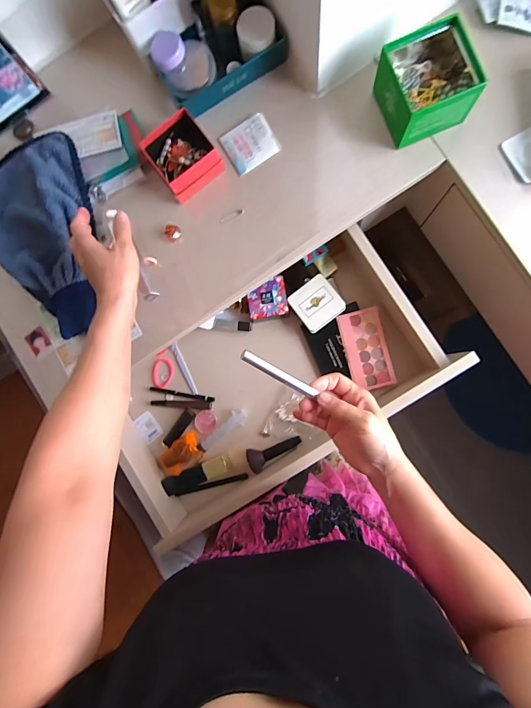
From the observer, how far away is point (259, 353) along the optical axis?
66.4cm

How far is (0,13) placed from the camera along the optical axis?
51.2cm

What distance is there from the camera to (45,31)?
0.552 meters

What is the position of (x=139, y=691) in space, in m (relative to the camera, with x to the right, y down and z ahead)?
(-0.073, 0.199, 0.199)

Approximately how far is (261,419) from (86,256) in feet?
1.268

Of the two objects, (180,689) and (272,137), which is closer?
(180,689)

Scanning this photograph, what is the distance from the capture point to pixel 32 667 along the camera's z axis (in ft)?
0.680

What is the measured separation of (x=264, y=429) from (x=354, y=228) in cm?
37.7

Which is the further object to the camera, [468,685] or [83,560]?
[83,560]

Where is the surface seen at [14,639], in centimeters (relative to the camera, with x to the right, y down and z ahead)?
(-15.5, 17.9, 21.5)

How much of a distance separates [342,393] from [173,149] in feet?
1.456

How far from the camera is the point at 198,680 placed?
0.664ft

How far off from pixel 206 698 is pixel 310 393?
25.3 centimetres

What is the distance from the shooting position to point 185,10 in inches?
20.12

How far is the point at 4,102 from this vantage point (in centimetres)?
57.6

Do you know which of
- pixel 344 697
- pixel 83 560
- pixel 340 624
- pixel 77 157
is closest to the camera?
pixel 344 697

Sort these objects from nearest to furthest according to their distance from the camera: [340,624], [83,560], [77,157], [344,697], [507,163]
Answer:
[344,697] < [340,624] < [83,560] < [507,163] < [77,157]

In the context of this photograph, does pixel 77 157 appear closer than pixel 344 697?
No

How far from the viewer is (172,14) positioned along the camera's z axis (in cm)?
50.9

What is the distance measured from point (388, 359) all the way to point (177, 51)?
562 mm

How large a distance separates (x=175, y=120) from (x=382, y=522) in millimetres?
622

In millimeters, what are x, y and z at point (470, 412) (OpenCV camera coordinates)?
(847, 245, 1381)

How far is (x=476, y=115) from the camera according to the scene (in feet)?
1.649
